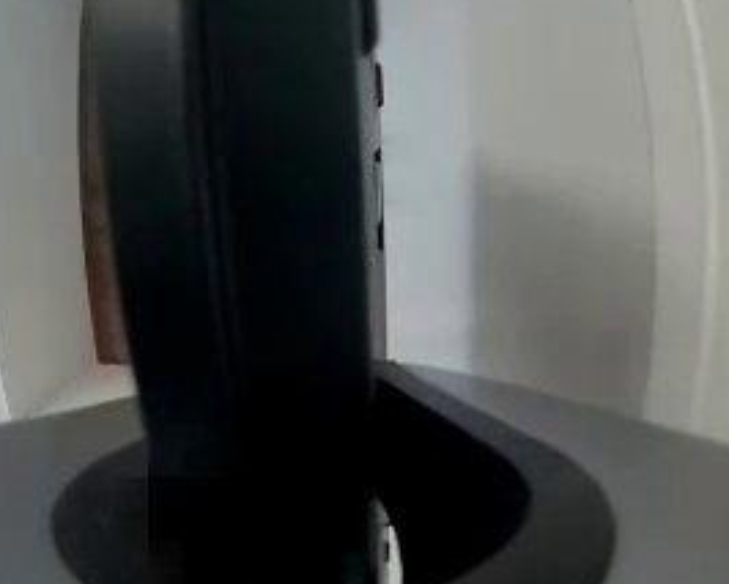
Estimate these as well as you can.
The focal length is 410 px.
### Can you estimate how far pixel (61, 111) is from pixel (546, 234)?
[A] 35 centimeters [B] 101 centimeters [C] 71 centimeters [D] 50 centimeters
C

### depth of pixel (61, 111)
[A] 25 centimeters [B] 52 centimeters
B

### Is pixel (650, 322) or pixel (716, 132) the nearer one?
[A] pixel (650, 322) [B] pixel (716, 132)
B

